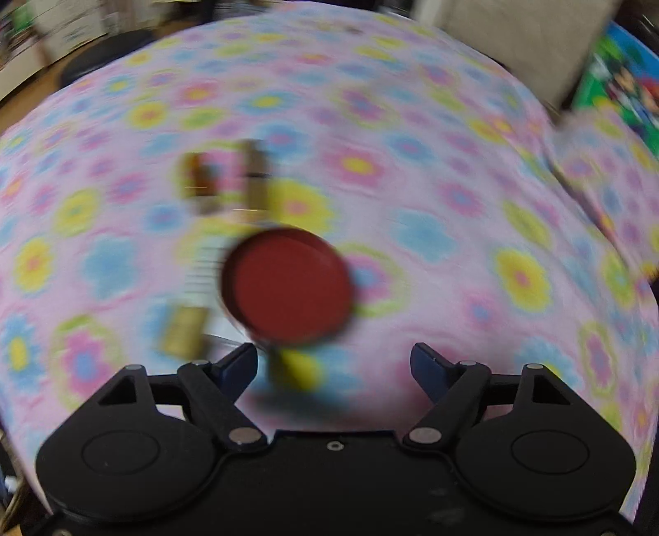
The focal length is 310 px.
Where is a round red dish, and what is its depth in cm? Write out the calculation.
Location: (293, 298)
Edges: (228, 309), (345, 264)
Size in the image = √((345 - 228)² + (309 - 264)²) = 125 px
True size ≈ 6.8 cm
Depth = focal length × true size / size in the image = 310 × 6.8 / 125 = 16.9 cm
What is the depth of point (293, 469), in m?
0.048
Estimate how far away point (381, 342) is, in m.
0.184
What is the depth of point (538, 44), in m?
0.429
